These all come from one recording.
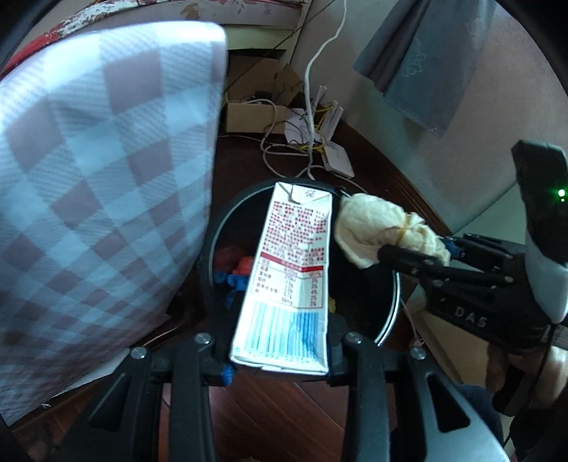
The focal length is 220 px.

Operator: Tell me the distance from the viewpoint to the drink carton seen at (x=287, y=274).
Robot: 96 millimetres
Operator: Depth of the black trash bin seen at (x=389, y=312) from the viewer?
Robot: 216 millimetres
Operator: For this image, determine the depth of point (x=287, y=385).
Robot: 368 millimetres
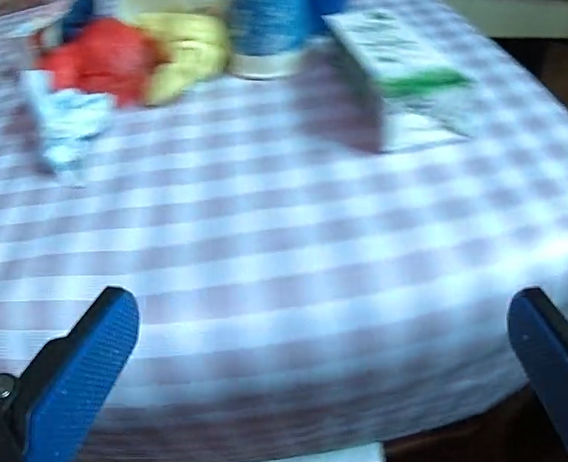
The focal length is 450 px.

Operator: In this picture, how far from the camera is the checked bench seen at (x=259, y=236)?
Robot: 209 millimetres
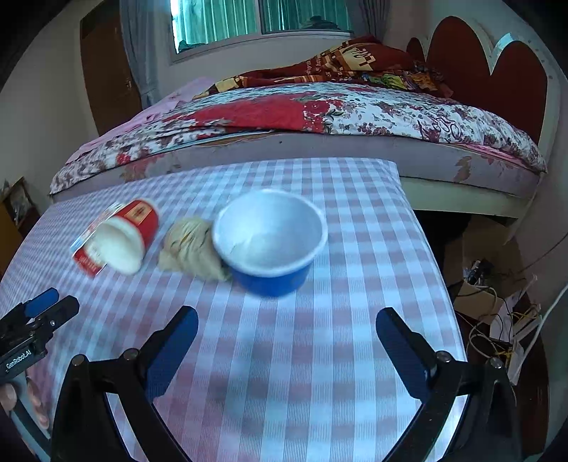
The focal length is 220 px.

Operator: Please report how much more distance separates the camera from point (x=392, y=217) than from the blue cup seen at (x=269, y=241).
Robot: 33 millimetres
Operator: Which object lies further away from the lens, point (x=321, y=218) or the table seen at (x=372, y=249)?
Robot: The table seen at (x=372, y=249)
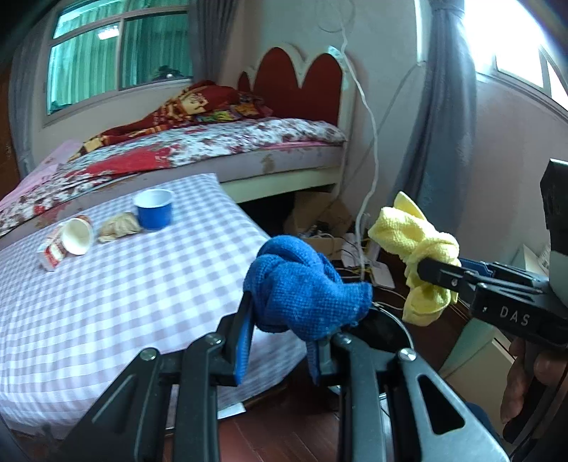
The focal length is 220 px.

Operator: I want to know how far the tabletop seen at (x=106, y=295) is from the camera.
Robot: 229 millimetres
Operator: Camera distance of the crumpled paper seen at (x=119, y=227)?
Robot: 322 millimetres
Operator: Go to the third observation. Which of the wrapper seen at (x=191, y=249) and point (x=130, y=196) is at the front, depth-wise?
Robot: The wrapper seen at (x=191, y=249)
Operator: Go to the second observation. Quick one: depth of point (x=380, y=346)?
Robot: 186 millimetres
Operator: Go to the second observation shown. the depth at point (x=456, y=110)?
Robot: 228 millimetres
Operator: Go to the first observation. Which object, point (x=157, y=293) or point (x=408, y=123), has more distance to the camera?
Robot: Point (x=408, y=123)
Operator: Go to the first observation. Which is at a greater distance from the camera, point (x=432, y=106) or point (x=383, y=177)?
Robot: Point (x=383, y=177)
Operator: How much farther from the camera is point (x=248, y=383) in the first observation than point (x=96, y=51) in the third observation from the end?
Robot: 74 millimetres
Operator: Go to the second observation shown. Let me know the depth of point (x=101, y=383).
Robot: 96 millimetres
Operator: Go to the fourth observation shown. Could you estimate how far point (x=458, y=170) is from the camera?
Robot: 452 millimetres
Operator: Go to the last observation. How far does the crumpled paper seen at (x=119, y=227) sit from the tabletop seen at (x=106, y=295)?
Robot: 148 millimetres
